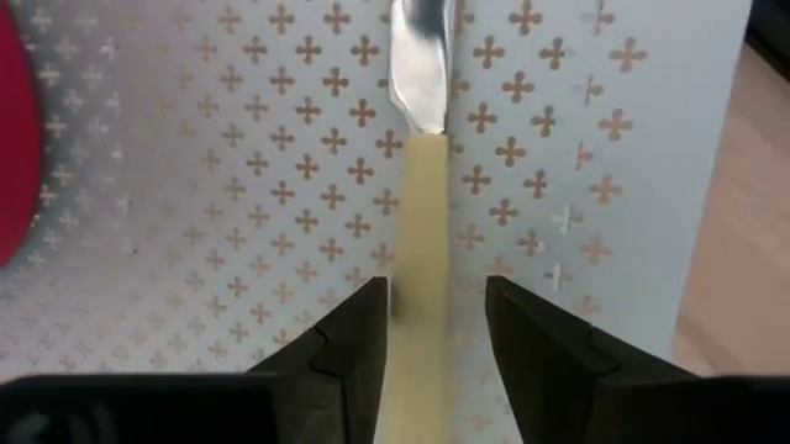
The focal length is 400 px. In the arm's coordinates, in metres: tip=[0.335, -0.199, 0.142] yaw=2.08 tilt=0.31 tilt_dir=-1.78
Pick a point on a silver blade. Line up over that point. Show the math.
Silver blade: at (422, 77)
Where the gripper would land: (435, 290)
Error right in the image ≈ -0.004 m
Error up in the image ≈ 0.056 m
Image right, in the arm's axes = (cos(yaw), sin(yaw)) = (cos(2.08), sin(2.08)) = (-0.487, 0.873)
Image up, in the arm's axes = (-sin(yaw), cos(yaw)) = (-0.873, -0.487)
Move = error right * image right + error up * image up = -0.004 * (-0.487, 0.873) + 0.056 * (-0.873, -0.487) = (-0.047, -0.031) m
Goal = tip + move = (0.335, -0.199) + (-0.047, -0.031) = (0.288, -0.230) m
Length of the move = sqrt((-0.047)^2 + (-0.031)^2) = 0.056 m
Lined up before moving (within 0.02 m)? 0.056 >= 0.02, so no
